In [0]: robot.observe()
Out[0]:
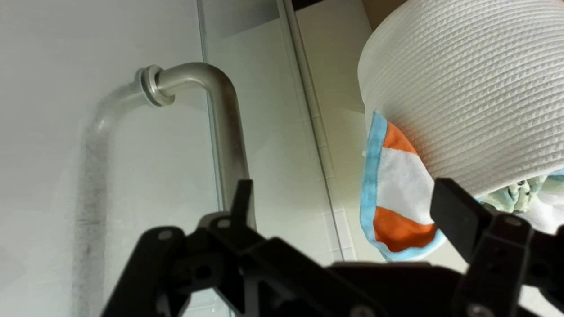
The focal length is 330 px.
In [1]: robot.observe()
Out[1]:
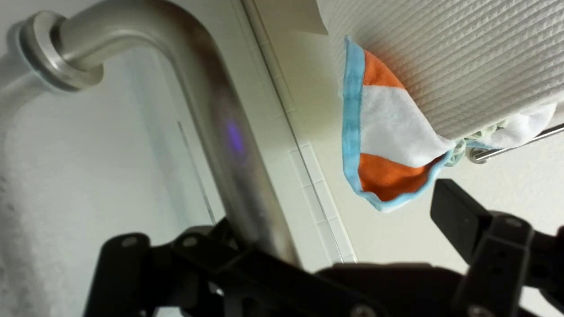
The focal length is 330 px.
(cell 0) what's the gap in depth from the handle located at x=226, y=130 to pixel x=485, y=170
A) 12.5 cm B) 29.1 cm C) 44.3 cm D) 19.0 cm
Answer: D)
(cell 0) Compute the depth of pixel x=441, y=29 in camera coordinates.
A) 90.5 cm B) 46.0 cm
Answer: B)
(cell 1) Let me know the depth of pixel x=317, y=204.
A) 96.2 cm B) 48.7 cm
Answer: A)
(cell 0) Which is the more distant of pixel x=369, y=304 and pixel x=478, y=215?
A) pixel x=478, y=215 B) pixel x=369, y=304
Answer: A)
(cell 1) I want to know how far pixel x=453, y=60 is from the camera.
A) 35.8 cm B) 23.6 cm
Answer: A)
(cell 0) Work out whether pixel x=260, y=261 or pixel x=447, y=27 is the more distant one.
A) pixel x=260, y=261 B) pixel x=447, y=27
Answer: B)
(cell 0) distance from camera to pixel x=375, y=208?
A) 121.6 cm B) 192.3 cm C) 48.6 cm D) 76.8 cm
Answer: C)
